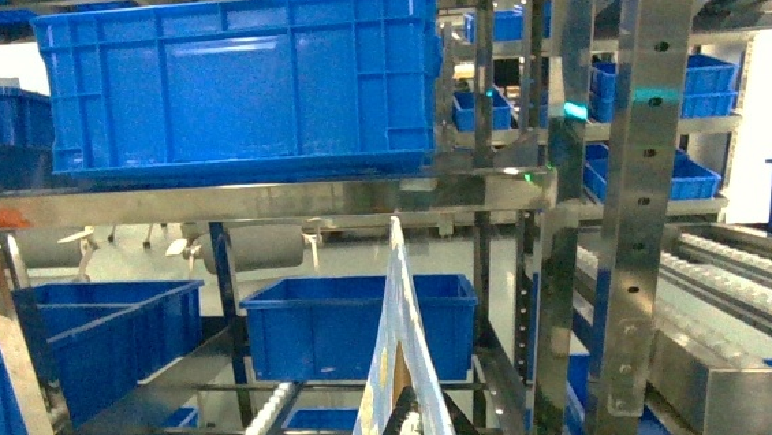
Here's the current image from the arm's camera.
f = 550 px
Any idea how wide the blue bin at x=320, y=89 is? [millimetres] 176mm.
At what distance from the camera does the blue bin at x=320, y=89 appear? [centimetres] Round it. 55cm.
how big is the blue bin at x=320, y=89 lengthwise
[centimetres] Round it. 40cm.
